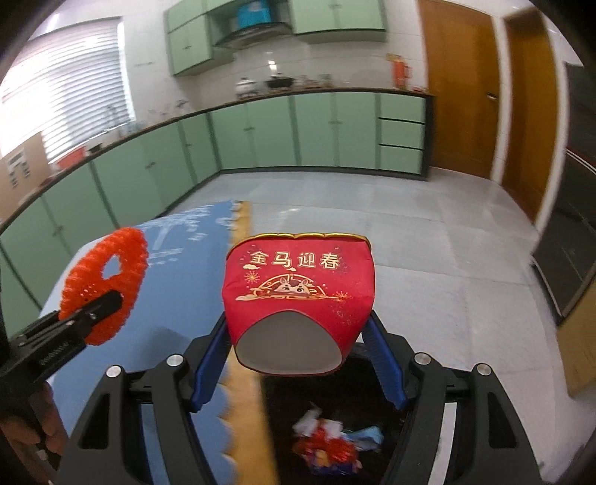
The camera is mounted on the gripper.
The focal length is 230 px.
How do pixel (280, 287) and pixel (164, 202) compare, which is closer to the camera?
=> pixel (280, 287)
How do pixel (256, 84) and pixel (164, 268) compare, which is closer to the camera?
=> pixel (164, 268)
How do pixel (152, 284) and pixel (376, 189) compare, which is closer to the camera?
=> pixel (152, 284)
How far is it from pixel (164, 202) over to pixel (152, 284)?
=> about 1703 mm
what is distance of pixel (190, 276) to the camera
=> about 313 mm
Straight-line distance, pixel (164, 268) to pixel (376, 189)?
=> about 1614 mm
